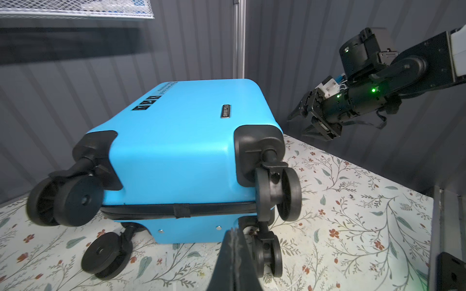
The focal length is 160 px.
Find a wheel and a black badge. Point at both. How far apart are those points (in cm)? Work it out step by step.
Wheel: pixel (80, 196), depth ≈ 19.6 cm
Black badge: pixel (225, 108), depth ≈ 28.5 cm
Offset across the image ≈ 20.7 cm
Depth offset = 28.5 - 19.6 = 8.9 cm
Straight-line distance = sqrt(offset across the image^2 + depth offset^2) = sqrt(20.7^2 + 8.9^2) = 22.5 cm
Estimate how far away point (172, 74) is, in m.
0.587
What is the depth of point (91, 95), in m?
0.458
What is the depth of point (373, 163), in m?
0.516
